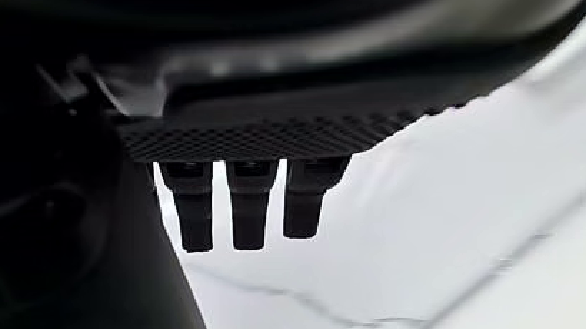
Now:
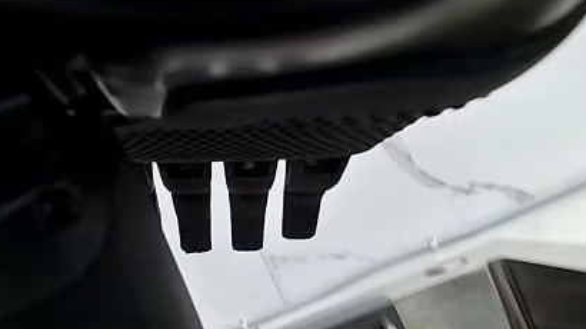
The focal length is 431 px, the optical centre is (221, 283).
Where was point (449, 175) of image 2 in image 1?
[356, 316]
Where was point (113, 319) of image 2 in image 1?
on the gripper
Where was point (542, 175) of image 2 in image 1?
[424, 302]
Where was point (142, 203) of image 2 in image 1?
on the gripper
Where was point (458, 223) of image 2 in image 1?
out of view
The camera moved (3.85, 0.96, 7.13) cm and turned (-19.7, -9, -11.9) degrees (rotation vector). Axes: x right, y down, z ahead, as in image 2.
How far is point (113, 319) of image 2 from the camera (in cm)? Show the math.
In image 1: it moves with the camera, so can't triangulate
Depth by eye ~ 5.8 cm
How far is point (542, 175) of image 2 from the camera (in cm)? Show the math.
In image 1: (424, 302)
Lens distortion: small
Corrected for the turn = (424, 302) rotated by (19.7, 9, 11.9) degrees = (529, 201)
Shift in y = 201 - 175 = 26 px
Pixels from centre = 201 - 283 = -82 px
Depth = (focal length * move down - pixels from centre * move ahead) / shift = (431 * 0.96 - (-82) * 7.13) / 26 = (413.76 - (-584.66)) / 26 = 998.42 / 26 = 38.4 cm
